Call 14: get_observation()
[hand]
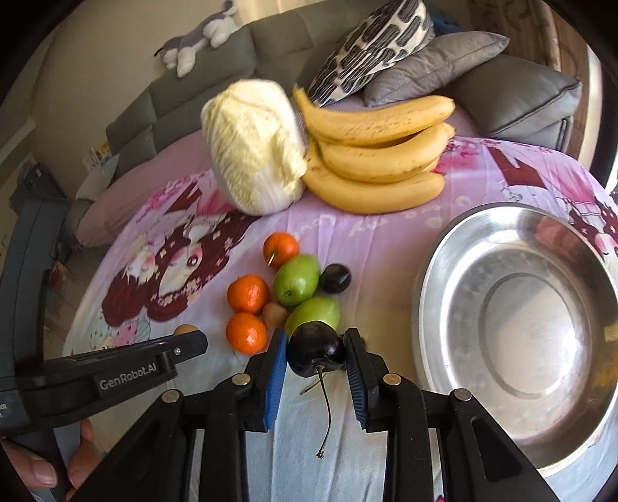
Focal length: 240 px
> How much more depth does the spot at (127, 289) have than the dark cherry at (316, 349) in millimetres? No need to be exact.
202
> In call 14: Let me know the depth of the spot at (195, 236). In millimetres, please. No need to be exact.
327
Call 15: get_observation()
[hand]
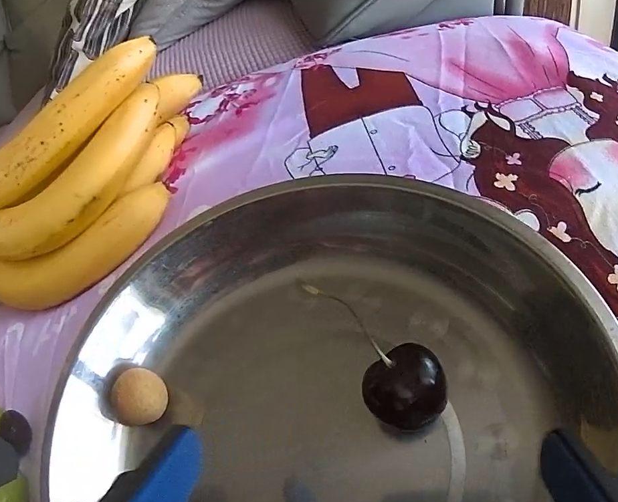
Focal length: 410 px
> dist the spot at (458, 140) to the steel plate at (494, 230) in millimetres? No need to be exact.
102
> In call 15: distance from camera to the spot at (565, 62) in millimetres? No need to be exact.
257
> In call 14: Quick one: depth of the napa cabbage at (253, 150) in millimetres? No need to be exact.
204
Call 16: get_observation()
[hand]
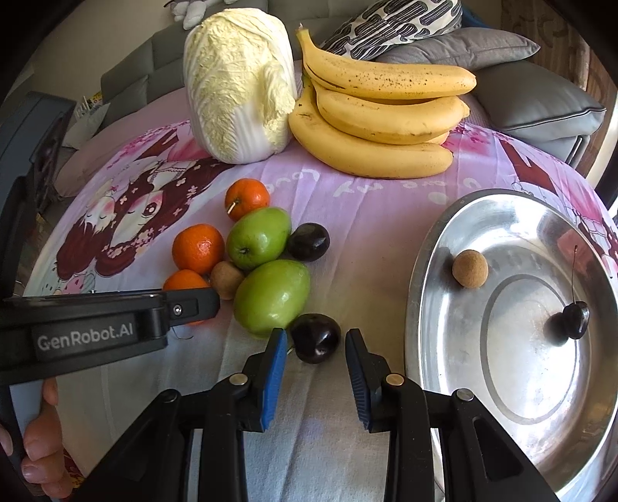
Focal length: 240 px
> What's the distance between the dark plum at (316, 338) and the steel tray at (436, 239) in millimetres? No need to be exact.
88
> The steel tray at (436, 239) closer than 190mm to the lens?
Yes
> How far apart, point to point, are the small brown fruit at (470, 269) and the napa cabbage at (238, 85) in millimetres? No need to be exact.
216
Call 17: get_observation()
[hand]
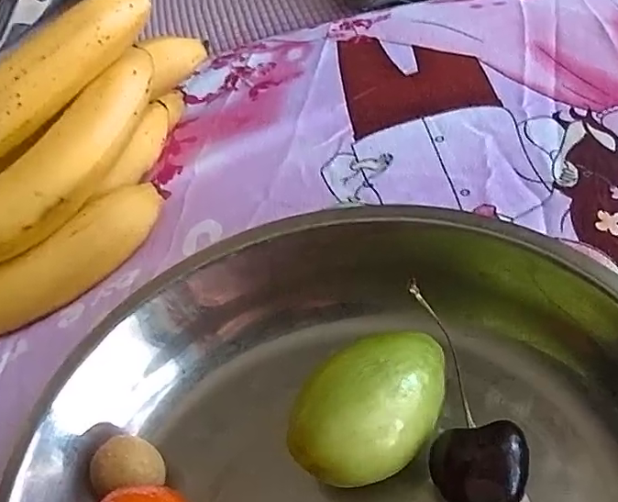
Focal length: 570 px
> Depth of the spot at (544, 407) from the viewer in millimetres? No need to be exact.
167
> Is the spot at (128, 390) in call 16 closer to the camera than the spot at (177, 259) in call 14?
Yes
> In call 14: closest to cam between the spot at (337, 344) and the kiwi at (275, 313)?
spot at (337, 344)
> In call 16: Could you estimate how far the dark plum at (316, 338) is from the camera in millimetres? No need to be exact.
120
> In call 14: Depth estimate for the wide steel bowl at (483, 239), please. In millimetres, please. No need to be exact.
180
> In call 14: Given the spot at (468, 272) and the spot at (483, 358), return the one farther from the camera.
spot at (468, 272)
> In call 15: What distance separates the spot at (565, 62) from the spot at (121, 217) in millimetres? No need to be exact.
344
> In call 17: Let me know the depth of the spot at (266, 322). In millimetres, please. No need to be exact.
208
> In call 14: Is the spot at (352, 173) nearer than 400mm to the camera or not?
Yes
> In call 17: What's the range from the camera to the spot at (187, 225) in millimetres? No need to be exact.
271
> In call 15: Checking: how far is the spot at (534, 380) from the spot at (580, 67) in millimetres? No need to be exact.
262
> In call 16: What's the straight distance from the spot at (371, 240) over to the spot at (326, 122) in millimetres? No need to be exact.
124
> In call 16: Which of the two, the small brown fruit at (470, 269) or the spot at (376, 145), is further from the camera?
spot at (376, 145)
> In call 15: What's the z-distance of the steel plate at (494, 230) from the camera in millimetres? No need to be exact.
148
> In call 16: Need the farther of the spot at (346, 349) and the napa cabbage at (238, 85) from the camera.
napa cabbage at (238, 85)
